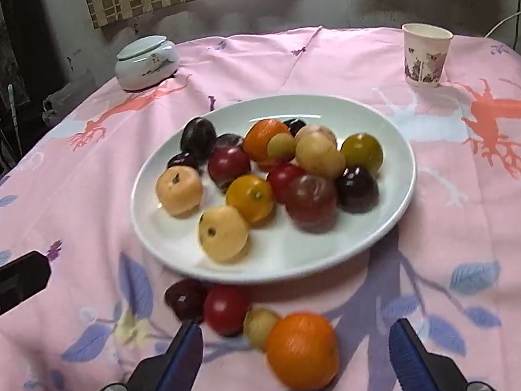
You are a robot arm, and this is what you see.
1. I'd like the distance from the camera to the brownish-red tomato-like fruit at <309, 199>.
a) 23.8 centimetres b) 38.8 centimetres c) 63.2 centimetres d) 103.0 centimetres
a
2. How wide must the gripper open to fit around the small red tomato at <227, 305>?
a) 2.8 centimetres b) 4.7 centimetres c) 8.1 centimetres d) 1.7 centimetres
a
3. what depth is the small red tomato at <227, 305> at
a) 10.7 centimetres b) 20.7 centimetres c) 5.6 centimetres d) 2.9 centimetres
b
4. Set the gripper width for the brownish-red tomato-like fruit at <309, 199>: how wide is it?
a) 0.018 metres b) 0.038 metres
b
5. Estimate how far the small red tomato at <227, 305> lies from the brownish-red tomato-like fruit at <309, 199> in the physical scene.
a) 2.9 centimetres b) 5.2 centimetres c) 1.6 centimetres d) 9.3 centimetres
d
